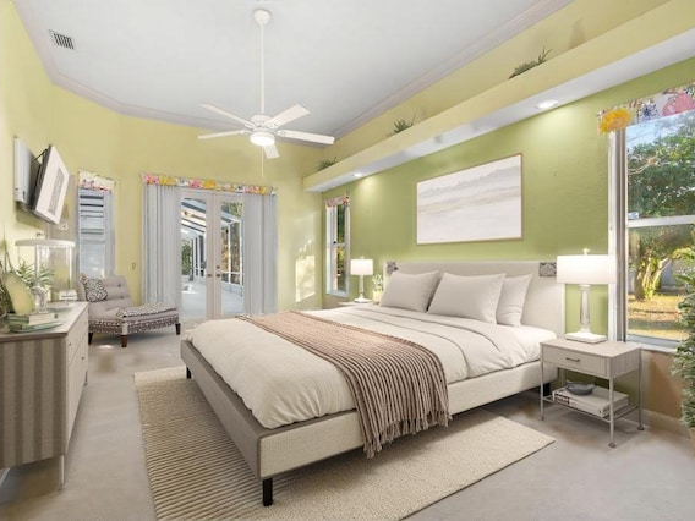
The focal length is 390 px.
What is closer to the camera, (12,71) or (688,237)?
(688,237)

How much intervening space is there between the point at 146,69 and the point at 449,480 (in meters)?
5.09

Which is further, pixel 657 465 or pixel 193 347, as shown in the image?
pixel 193 347

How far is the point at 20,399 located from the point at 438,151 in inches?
170

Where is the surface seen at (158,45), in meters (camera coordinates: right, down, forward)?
(-1.92, -2.19, 4.08)

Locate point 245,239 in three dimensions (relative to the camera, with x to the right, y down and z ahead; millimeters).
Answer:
(-1743, -365, 6806)

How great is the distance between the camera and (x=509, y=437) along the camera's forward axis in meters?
2.55

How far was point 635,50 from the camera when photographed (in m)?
2.48

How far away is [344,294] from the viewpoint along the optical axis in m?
6.73

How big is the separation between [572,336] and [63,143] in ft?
19.7

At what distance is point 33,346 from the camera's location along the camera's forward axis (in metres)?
2.08

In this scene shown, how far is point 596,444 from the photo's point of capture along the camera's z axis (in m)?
2.44

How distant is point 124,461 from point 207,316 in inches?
170

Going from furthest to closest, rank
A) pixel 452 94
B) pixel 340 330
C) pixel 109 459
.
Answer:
pixel 452 94, pixel 340 330, pixel 109 459

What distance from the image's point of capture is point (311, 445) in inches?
78.6

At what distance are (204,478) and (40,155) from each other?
3.56m

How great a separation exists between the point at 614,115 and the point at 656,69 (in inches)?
14.6

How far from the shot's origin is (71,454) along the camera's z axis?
2460 millimetres

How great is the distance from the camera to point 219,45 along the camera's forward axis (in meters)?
4.04

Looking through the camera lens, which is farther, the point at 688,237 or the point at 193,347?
the point at 193,347

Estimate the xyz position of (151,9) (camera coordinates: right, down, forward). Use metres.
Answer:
(-1.70, -2.19, 3.48)

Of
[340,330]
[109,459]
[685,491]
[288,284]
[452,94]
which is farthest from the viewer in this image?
[288,284]

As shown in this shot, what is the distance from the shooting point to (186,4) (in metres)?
3.40
